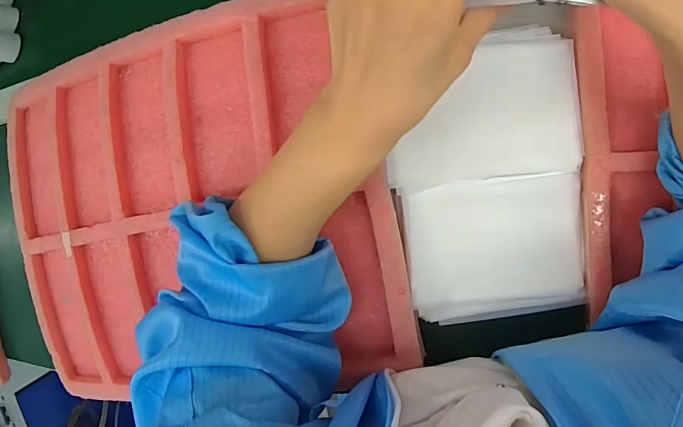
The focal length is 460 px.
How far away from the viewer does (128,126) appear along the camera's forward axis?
15.71 inches

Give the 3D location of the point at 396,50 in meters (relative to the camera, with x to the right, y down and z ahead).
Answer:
(0.024, -0.077, 0.210)

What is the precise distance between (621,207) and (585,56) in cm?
13.5

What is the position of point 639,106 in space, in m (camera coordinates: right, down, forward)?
(0.248, -0.091, 0.321)

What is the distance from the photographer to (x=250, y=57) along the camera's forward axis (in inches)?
13.91

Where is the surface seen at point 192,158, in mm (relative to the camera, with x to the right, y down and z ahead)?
(-133, -44, 388)

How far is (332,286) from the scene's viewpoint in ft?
1.095

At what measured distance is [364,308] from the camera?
37.8 centimetres

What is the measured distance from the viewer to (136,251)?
40.0 cm

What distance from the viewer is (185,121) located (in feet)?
1.248

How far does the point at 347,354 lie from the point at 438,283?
10.0 centimetres

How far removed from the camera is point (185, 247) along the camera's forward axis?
1.007 ft

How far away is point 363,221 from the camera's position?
0.367m

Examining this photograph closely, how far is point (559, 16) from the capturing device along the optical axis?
32.6 cm
